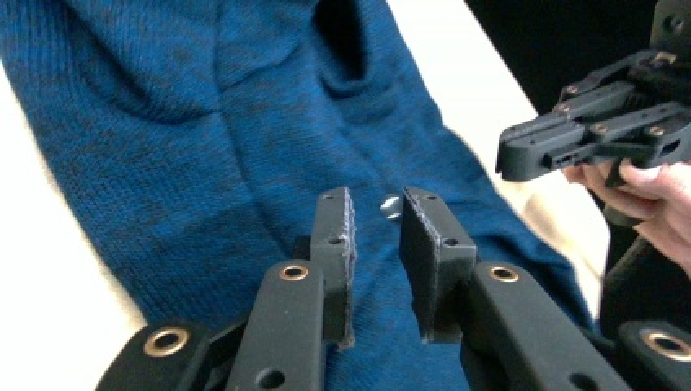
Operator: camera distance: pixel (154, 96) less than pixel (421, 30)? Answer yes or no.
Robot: yes
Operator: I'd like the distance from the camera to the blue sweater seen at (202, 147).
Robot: about 119 mm
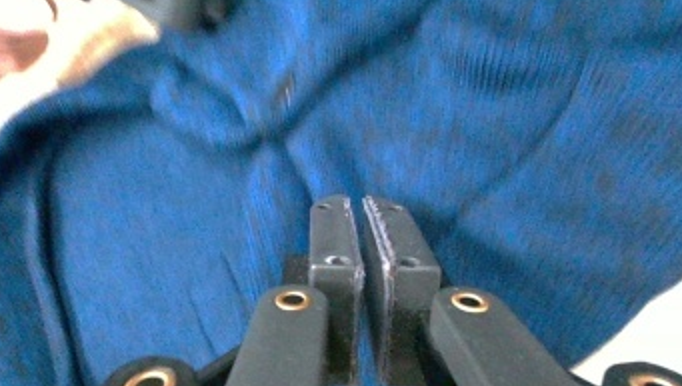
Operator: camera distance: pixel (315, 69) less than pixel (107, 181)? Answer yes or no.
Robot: yes
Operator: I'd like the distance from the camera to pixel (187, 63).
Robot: about 182 mm
